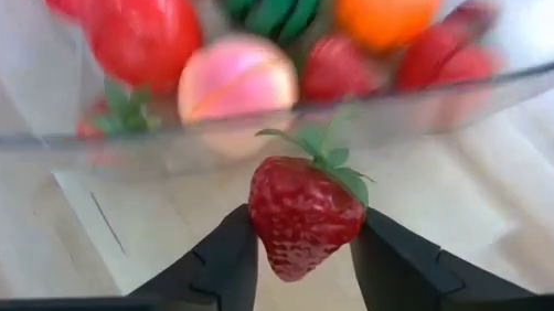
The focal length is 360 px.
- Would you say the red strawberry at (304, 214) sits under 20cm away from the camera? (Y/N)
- Y
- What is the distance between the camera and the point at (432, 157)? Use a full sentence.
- The z-distance from the camera to the point at (432, 157) is 18.9cm.
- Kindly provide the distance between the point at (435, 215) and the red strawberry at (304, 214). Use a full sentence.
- The 3D distance between the point at (435, 215) and the red strawberry at (304, 214) comes to 12.2cm.
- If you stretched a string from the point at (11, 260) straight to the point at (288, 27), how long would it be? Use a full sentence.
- distance from the point at (11, 260) to the point at (288, 27) is roughly 18.1cm
